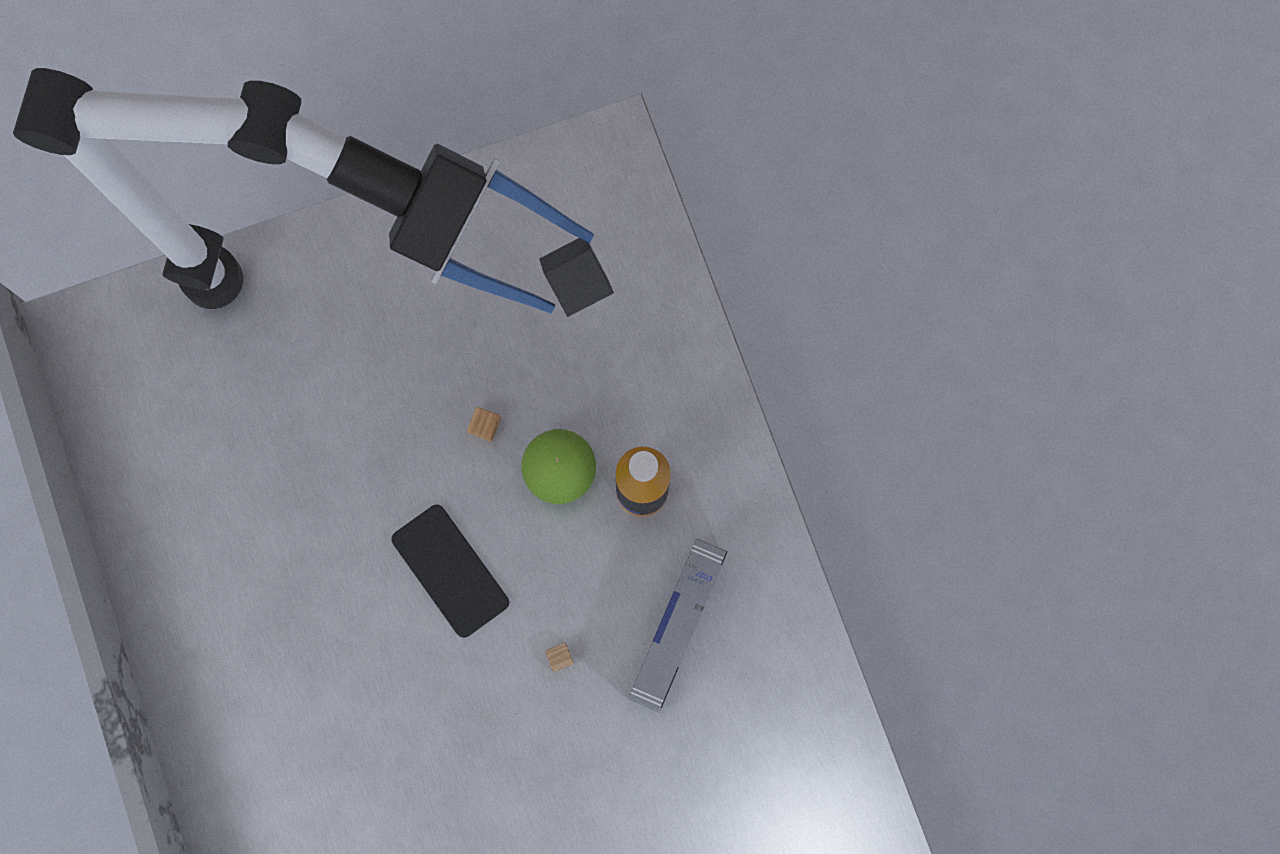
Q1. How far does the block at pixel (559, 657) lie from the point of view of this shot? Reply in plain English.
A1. About 191 cm.

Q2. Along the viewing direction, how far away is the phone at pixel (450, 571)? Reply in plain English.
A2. Approximately 194 cm.

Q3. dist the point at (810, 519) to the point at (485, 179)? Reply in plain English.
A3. ~133 cm

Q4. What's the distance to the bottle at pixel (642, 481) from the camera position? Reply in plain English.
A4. Around 182 cm.

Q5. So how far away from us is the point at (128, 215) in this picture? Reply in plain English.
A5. Approximately 172 cm.

